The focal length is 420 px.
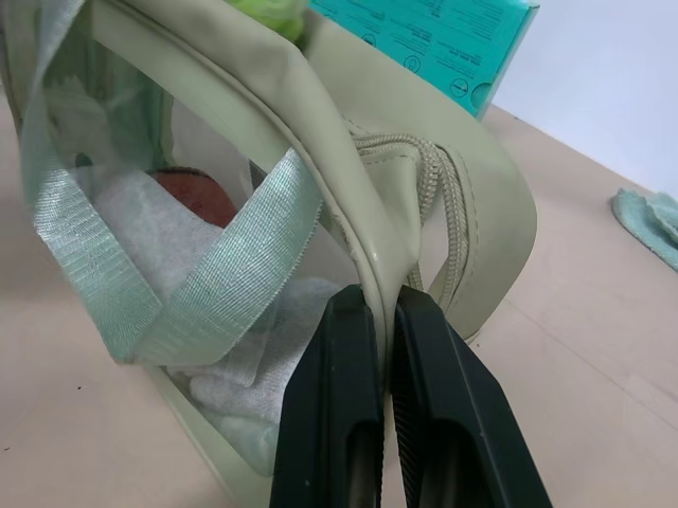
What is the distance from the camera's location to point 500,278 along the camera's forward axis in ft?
0.420

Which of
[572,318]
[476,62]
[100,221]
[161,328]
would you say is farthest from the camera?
[476,62]

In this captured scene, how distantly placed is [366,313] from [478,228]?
53 mm

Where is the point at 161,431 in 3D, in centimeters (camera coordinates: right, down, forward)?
(-7.7, 7.9, 18.5)

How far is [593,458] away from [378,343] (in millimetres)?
223

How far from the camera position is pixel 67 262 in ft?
0.534

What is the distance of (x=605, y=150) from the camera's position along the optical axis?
55.6 centimetres

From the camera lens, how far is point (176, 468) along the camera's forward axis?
0.579 ft

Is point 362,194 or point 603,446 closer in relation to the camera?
point 362,194

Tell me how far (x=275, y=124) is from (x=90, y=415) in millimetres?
161

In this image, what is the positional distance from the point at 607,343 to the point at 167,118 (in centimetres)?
32.1

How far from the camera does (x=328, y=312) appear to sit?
77 mm

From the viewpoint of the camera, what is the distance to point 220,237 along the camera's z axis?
10.6 centimetres

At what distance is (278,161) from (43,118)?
0.116m

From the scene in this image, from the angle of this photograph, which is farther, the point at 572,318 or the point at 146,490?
the point at 572,318

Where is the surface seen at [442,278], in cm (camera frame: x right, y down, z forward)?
(2.9, 0.6, 11.1)

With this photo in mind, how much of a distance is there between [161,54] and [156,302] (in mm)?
80

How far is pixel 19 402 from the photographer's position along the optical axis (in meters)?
0.179

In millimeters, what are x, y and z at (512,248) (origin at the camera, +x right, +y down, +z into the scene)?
(52, -2, 123)

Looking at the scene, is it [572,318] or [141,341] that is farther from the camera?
[572,318]

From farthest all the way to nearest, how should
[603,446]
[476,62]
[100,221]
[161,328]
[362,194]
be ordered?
[476,62] → [603,446] → [100,221] → [161,328] → [362,194]

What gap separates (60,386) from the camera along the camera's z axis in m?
0.188

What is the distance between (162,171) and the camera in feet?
0.635
